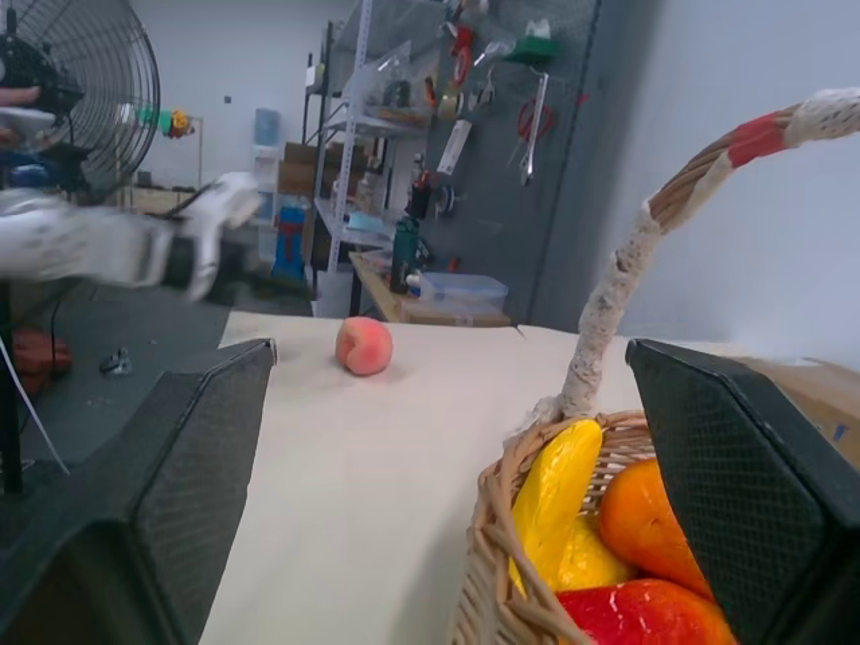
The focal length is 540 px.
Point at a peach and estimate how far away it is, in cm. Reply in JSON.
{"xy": [364, 346], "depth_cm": 52.1}
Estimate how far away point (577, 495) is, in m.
0.245
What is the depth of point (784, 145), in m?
0.181
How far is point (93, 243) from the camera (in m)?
0.390
